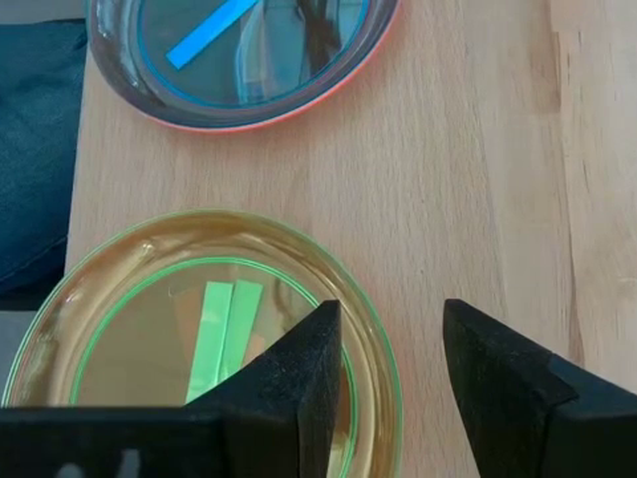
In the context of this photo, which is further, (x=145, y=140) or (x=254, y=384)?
(x=145, y=140)

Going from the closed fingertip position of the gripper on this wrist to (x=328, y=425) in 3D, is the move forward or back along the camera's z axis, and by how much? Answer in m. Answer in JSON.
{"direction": "back", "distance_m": 0.021}

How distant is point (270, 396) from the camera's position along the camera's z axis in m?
0.061

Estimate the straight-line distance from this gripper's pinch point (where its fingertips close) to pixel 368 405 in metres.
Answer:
0.057

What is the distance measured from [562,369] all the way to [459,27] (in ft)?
0.568

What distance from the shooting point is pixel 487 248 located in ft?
0.542

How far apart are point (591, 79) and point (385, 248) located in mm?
273

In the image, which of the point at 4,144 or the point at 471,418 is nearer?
the point at 471,418

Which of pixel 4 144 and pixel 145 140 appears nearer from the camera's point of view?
pixel 145 140

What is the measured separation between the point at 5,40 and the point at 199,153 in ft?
1.491

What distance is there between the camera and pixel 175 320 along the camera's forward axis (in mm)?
186

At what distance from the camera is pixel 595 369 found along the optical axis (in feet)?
0.898

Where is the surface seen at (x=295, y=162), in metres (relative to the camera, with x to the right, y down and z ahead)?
(-0.010, -0.033, 0.190)

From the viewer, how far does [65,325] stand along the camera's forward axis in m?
0.189

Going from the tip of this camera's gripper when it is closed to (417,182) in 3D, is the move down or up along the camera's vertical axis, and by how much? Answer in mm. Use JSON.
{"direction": "up", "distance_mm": 43}

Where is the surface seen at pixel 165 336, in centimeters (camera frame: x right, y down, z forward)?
(-6.3, 4.1, 18.5)

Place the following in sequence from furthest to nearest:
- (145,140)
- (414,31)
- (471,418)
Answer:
1. (145,140)
2. (414,31)
3. (471,418)

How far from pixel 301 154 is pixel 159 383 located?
0.112 metres

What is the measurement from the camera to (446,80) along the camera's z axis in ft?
0.609

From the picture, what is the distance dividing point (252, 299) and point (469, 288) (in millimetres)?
86

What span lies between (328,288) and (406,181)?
55 mm

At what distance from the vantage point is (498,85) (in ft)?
1.105

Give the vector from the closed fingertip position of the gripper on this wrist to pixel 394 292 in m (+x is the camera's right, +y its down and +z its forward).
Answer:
(0.010, 0.002, 0.060)

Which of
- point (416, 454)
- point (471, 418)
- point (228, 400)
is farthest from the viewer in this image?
point (416, 454)

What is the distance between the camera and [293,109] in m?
0.191

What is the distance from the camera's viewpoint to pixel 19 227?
0.451 metres

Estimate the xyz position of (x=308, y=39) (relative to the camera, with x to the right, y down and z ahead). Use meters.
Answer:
(-0.004, -0.095, 0.207)
